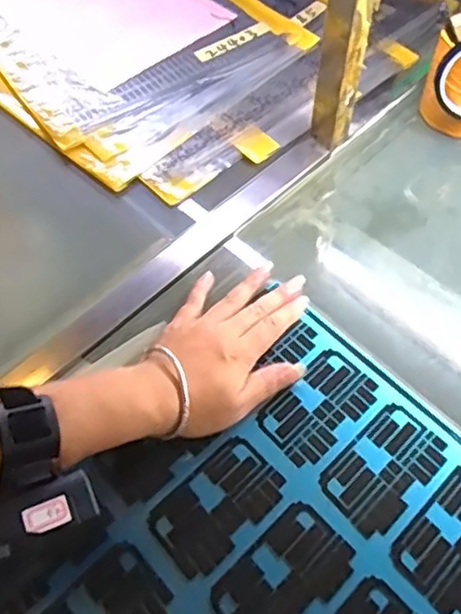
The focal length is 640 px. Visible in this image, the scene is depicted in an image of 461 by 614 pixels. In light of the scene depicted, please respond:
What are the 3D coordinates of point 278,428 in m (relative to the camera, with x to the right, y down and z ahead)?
(0.036, 0.088, 0.494)

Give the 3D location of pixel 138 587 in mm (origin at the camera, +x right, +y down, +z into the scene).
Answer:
(-60, 178, 440)

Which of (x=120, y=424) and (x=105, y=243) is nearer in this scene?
(x=120, y=424)

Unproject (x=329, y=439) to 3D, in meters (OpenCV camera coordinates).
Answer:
(0.073, 0.095, 0.491)

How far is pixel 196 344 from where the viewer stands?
486mm

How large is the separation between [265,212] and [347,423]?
0.215m

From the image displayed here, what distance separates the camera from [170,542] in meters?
0.454

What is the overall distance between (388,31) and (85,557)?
0.654 meters

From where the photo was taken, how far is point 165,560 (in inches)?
17.66

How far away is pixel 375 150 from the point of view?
65.3 centimetres

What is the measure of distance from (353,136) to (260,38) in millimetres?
184

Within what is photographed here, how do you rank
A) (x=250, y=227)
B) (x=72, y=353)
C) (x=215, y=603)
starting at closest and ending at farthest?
(x=215, y=603) → (x=72, y=353) → (x=250, y=227)

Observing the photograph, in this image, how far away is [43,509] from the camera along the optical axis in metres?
0.382

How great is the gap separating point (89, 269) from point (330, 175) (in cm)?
25.5

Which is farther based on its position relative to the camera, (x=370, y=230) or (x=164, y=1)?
(x=164, y=1)

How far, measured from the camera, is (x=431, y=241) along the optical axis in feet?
1.953

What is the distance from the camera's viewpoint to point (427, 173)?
680 millimetres

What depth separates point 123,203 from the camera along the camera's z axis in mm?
607

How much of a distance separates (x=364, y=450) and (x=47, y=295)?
30.6 cm

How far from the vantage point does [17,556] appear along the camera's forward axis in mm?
446

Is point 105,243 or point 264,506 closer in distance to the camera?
point 264,506

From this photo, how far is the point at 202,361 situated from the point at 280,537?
0.421ft

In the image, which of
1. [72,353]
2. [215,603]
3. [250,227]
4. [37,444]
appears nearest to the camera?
[37,444]
